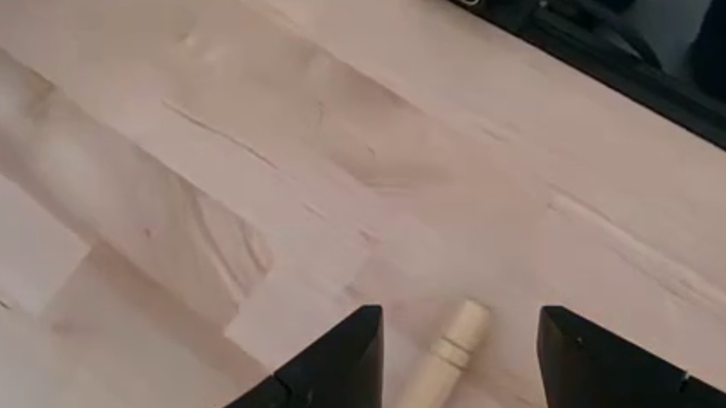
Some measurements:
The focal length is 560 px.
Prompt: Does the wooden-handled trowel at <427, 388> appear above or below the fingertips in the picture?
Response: below

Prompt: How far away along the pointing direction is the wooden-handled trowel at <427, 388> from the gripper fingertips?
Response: about 9.3 centimeters

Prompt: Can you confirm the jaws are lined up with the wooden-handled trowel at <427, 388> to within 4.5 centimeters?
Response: no

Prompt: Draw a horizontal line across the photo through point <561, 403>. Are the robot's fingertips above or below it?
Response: above

